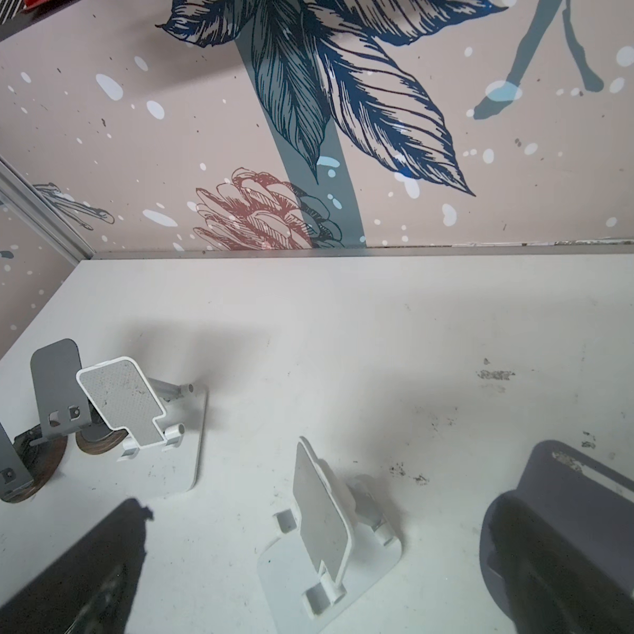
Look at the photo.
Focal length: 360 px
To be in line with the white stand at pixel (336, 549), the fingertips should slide 0.8 centimeters right.
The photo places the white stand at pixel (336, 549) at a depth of 19.9 centimeters.
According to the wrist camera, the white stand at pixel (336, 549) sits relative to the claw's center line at 11.1 centimeters down.
